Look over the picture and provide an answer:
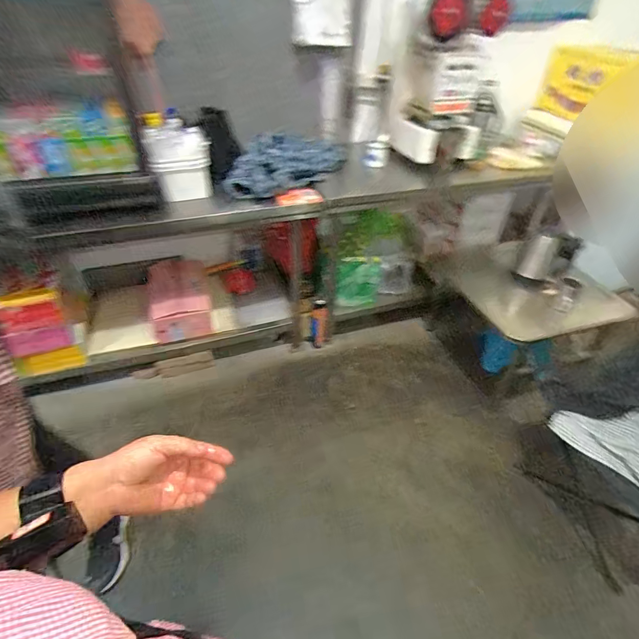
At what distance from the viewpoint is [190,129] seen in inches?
51.69

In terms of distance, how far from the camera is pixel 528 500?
142.1 centimetres

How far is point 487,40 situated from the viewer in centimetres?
146.4

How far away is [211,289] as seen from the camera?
2066 millimetres

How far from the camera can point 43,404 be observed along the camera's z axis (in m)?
1.603

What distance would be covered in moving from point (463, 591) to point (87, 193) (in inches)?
65.54

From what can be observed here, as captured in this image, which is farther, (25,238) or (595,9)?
(595,9)

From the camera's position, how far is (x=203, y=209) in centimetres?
140.1

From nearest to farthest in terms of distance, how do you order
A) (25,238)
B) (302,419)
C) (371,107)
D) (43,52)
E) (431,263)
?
(43,52), (25,238), (302,419), (371,107), (431,263)

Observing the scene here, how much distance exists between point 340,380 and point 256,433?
0.451m

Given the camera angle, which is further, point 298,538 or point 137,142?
point 298,538

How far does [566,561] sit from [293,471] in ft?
3.201

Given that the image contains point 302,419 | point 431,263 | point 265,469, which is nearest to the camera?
point 265,469

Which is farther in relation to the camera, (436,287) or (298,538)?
(436,287)

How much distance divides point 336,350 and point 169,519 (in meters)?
1.052

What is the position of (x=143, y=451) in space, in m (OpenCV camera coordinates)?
(-0.187, 0.141, 0.415)

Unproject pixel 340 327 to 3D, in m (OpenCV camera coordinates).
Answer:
(0.108, 0.041, 2.035)

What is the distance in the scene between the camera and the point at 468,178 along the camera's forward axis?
1.828 m

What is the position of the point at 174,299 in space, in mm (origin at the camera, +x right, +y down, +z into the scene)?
(-618, -84, 1659)

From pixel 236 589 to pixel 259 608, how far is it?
0.090 m

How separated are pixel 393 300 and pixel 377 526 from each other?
1.041 metres

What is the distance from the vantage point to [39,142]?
1.088 meters

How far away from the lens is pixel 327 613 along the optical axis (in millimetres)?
1185
